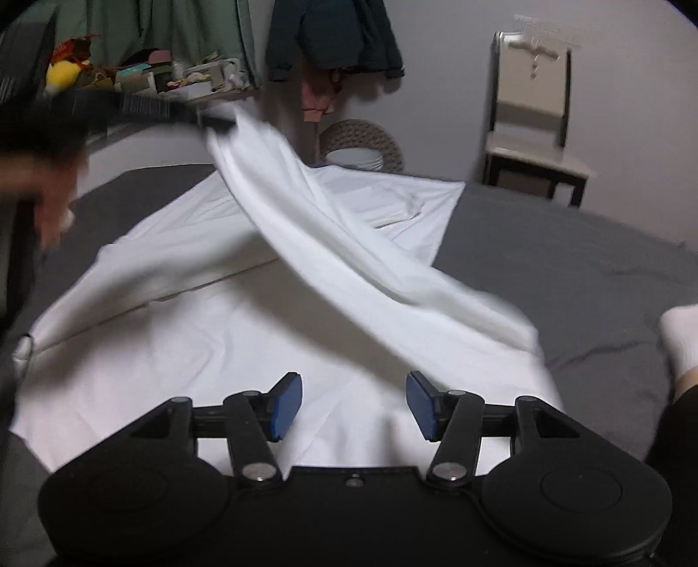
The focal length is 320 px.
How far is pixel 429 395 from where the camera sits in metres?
0.104

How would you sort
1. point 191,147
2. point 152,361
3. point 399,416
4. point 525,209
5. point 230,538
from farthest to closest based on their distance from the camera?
point 191,147, point 525,209, point 152,361, point 399,416, point 230,538

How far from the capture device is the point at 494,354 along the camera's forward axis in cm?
20.6

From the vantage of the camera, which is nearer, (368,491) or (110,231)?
(368,491)

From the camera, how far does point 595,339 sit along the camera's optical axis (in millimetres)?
230

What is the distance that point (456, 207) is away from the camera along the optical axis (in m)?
0.415

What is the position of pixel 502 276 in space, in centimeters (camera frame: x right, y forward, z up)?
(14.3, 29.7, 2.8)

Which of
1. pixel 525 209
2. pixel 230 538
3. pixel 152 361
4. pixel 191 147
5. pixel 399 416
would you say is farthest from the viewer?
pixel 191 147

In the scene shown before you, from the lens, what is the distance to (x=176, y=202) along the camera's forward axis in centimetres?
46.8

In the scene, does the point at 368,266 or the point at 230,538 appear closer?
the point at 230,538

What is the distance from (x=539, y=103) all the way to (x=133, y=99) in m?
1.547

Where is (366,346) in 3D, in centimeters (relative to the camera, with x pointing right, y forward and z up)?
(0.7, 23.1, -3.0)

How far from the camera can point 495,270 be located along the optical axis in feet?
1.003

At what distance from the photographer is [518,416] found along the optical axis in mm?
77

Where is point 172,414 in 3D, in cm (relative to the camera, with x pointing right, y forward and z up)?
(-5.2, 7.8, -3.1)

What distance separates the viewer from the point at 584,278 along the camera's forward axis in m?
0.297

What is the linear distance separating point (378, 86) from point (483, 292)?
152.9 centimetres

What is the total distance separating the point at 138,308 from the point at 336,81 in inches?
54.29

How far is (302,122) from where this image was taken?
1.531 metres

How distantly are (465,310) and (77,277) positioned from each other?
0.495 meters

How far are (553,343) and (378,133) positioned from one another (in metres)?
1.588

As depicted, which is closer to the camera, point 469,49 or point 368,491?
point 368,491

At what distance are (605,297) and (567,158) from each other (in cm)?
113.3
